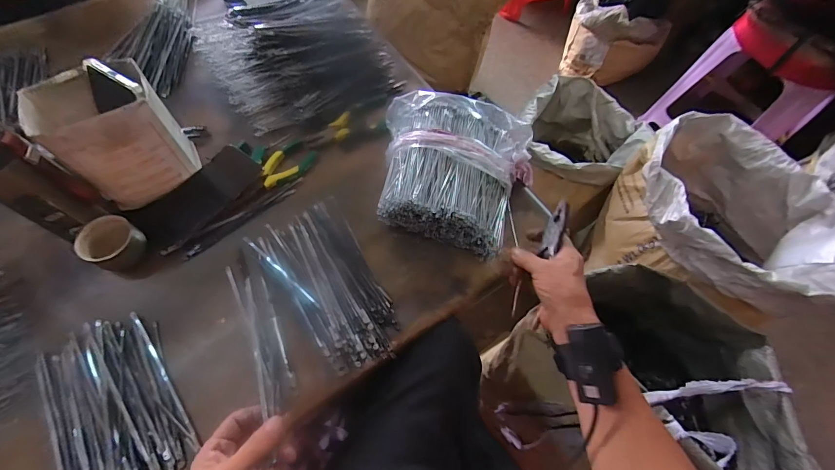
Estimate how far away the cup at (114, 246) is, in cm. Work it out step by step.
Edge pixels: (73, 243), (146, 243)
Physical span: about 9.5 cm
Span in pixels = 146 - 73 = 73 px
Focal length: about 380 px
Distance from the camera = focal length * physical span / span in pixels = 380 * 9.5 / 73 = 49.5 cm
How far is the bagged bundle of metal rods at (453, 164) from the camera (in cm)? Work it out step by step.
Edge pixels: (386, 125), (530, 173)
Physical span: about 21.4 cm
Span in pixels = sqrt((530 - 386)^2 + (173 - 125)^2) = 152 px
Distance from the camera = focal length * physical span / span in pixels = 380 * 21.4 / 152 = 53.5 cm
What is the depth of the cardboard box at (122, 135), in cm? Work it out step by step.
Edge pixels: (61, 72), (154, 201)
Physical span: about 20.4 cm
Span in pixels = sqrt((154 - 61)^2 + (201 - 72)^2) = 159 px
Distance from the camera = focal length * physical span / span in pixels = 380 * 20.4 / 159 = 48.8 cm
